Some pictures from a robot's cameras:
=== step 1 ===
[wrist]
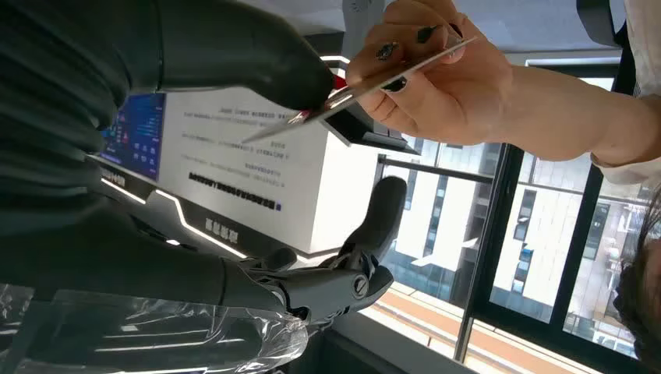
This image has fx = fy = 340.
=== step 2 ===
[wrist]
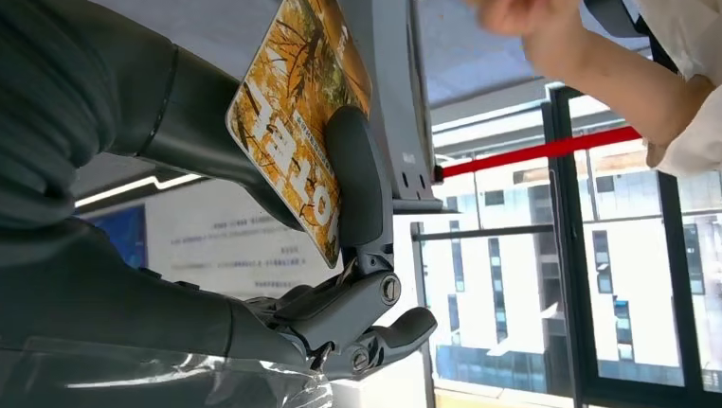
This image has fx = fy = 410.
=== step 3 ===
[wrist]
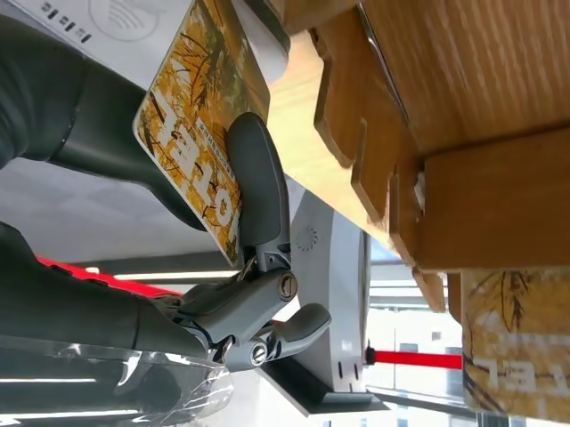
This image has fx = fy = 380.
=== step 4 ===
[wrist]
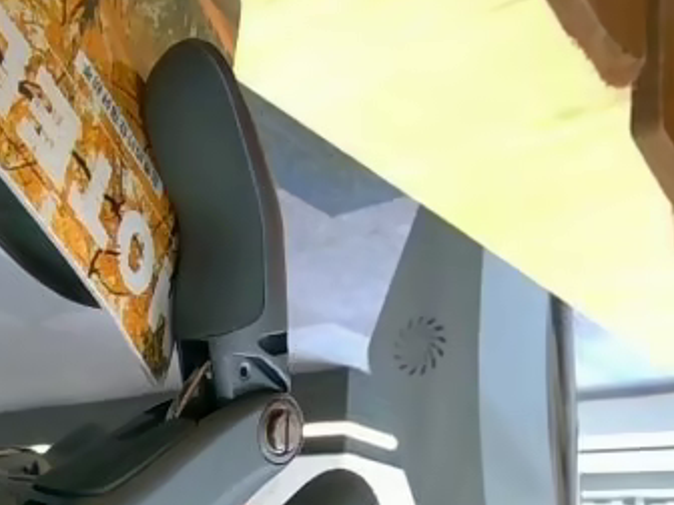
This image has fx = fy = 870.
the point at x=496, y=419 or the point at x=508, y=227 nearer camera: The point at x=508, y=227.
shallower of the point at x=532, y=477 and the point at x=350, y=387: The point at x=532, y=477.
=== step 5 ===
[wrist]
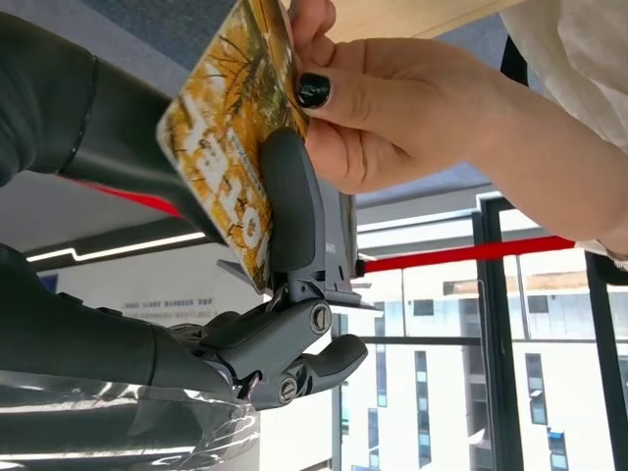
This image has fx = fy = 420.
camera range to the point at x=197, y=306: 366 cm.
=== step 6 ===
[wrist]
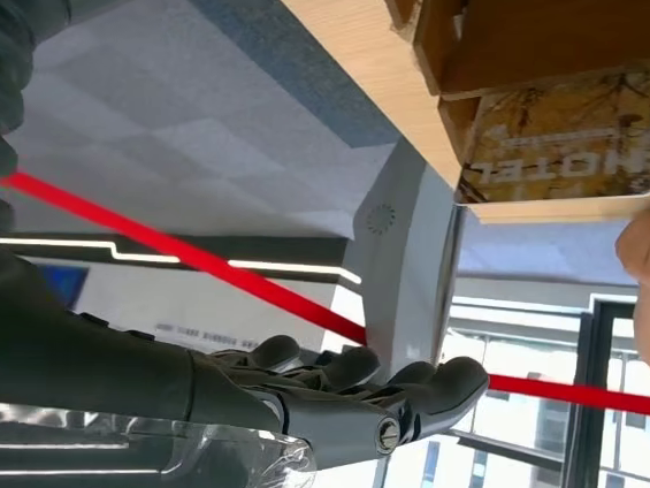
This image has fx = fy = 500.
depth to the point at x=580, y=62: 14 cm.
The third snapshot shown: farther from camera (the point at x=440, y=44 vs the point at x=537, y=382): The point at x=440, y=44.
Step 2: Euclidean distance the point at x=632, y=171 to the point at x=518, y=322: 159 cm.
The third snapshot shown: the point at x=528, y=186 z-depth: 14 cm.
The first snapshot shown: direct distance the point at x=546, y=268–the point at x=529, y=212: 56 cm.
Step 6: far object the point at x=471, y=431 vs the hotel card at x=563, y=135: The point at x=471, y=431.
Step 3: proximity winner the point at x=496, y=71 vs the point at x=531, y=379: The point at x=531, y=379.
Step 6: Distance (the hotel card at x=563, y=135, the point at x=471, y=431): 404 cm.
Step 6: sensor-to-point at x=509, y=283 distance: 343 cm.
